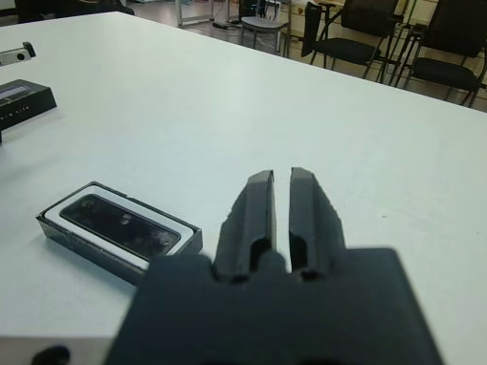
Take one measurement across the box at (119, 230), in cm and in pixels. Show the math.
Actual span ≈ 5.3 cm
Endpoints: (102, 267), (134, 199)
Apparent span = √((134 - 102)² + (267 - 199)²) = 75 px
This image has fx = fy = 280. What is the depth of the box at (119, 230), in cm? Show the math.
Distance = focal length · actual span / apparent span = 280 · 5.3 / 75 = 19.8 cm
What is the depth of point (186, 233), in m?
0.203
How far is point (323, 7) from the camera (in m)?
2.374
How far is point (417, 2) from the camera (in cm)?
222.5
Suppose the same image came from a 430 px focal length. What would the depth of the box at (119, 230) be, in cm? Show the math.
Distance = focal length · actual span / apparent span = 430 · 5.3 / 75 = 30.4 cm
